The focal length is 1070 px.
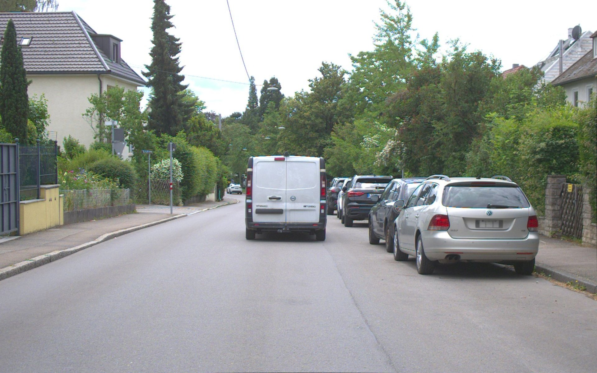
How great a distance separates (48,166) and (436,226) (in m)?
15.6

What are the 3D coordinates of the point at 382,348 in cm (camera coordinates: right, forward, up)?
(75, 931, -144)

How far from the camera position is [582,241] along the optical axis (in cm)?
2241

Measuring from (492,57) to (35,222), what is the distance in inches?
678

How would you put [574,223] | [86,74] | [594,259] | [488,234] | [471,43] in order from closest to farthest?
[488,234] → [594,259] → [574,223] → [471,43] → [86,74]

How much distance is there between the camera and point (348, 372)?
8.18 metres

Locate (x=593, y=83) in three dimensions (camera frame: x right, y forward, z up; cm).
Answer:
(1520, 5457, 505)

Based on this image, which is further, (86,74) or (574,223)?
(86,74)

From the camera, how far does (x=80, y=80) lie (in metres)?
60.7

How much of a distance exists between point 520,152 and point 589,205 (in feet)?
15.8

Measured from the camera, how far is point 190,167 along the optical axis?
60213 millimetres

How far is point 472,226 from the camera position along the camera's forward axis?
597 inches

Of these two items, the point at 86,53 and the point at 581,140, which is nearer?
the point at 581,140

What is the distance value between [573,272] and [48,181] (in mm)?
15424

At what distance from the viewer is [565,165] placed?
77.0 ft

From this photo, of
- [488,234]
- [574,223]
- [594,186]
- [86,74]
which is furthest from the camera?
[86,74]

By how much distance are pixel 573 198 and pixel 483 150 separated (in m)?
10.4

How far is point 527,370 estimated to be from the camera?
8269 millimetres

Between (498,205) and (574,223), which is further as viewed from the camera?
(574,223)

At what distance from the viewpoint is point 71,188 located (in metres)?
31.2

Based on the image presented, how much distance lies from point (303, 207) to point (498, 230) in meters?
8.57

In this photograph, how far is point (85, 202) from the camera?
104ft

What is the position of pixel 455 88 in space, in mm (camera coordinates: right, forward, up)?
(5234, 35091, 3080)
